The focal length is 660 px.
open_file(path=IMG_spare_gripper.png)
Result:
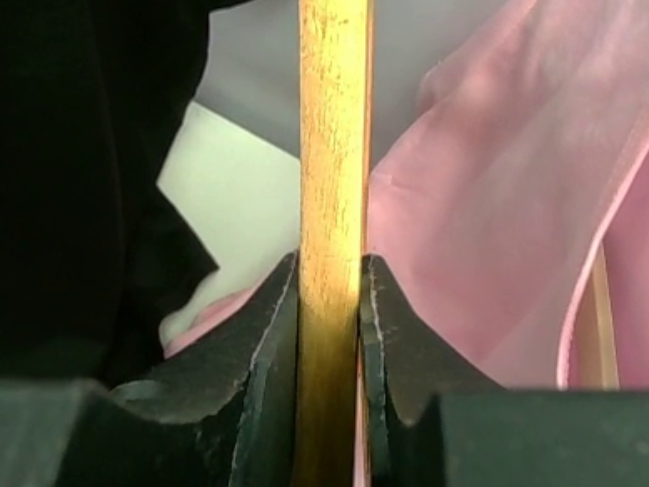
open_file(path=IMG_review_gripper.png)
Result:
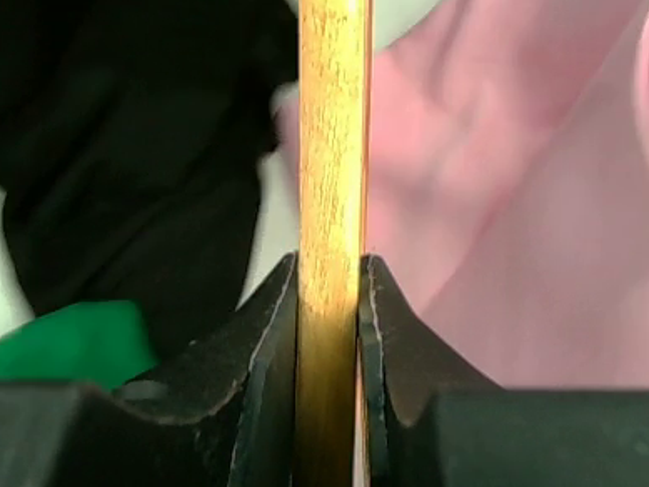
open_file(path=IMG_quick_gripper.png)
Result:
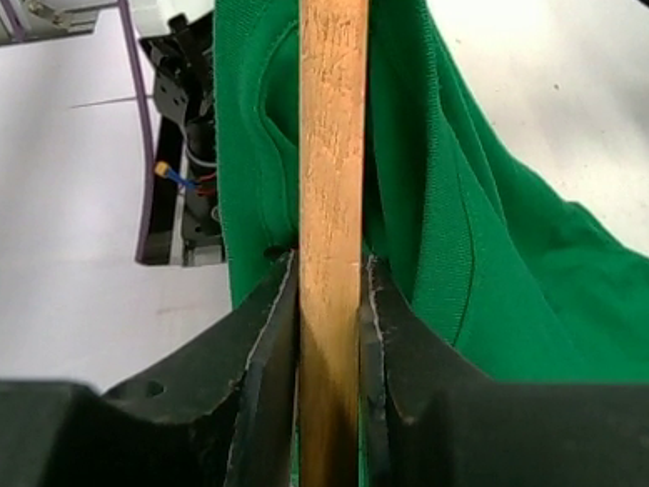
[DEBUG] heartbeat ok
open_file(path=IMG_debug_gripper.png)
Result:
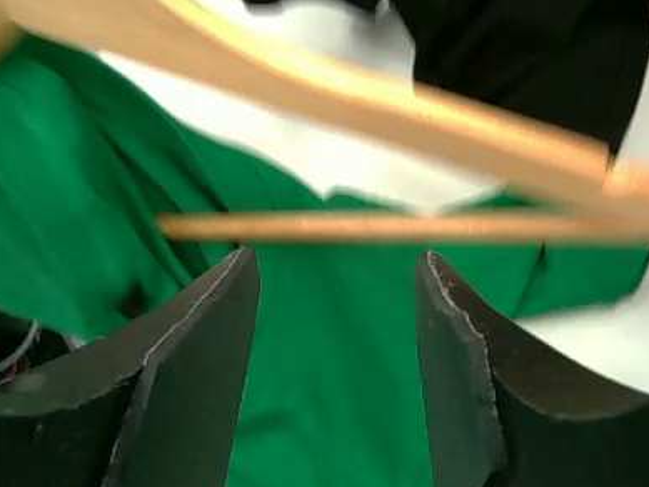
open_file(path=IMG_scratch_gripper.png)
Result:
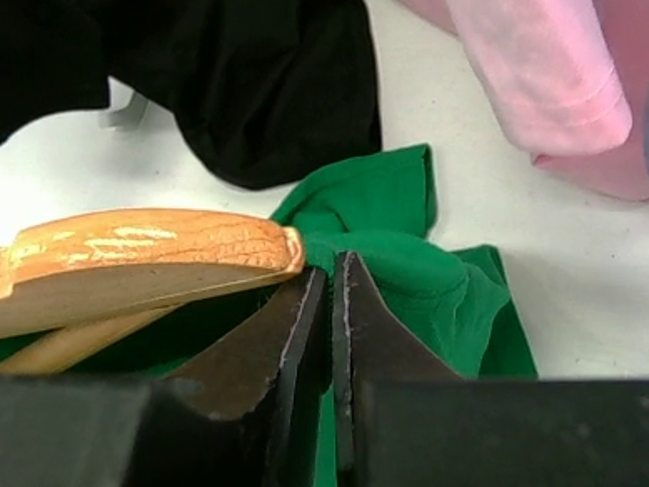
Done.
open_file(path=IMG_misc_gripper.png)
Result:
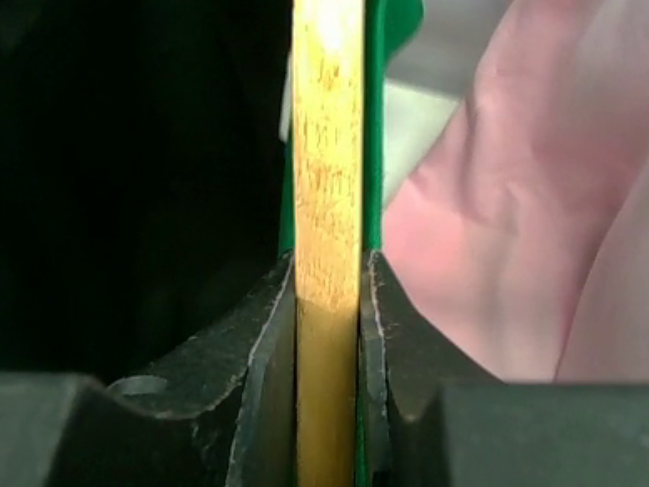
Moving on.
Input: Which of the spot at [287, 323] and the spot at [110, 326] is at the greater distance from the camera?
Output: spot at [110, 326]
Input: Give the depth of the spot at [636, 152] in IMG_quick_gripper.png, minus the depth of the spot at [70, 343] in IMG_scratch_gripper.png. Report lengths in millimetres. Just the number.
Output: 385
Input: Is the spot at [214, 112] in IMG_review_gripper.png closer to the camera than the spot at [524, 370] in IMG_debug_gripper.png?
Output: No
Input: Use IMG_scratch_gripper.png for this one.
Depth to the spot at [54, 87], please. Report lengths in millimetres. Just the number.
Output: 464
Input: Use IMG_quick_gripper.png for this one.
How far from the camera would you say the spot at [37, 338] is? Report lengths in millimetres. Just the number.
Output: 493
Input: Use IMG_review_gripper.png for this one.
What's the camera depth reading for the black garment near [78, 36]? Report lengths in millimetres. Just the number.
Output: 433
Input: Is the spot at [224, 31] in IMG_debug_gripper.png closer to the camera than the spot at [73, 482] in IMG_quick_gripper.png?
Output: No
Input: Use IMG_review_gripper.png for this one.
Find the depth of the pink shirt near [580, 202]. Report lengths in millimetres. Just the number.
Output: 268
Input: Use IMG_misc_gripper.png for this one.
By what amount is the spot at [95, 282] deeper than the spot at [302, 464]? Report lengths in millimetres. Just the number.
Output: 264
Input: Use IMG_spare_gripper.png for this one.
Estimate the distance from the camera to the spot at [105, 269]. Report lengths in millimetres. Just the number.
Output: 422
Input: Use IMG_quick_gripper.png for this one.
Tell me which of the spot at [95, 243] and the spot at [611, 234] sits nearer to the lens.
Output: spot at [611, 234]
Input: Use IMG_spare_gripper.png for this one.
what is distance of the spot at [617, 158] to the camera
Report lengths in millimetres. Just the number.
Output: 232
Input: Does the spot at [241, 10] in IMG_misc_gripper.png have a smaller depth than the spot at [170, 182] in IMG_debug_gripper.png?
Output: No
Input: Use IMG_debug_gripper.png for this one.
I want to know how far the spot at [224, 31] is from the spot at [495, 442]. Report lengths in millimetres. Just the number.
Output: 151
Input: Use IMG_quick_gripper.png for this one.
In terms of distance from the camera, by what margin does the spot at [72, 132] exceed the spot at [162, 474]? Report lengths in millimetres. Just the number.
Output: 595
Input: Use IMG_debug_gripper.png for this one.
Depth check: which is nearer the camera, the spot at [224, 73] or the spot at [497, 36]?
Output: spot at [224, 73]
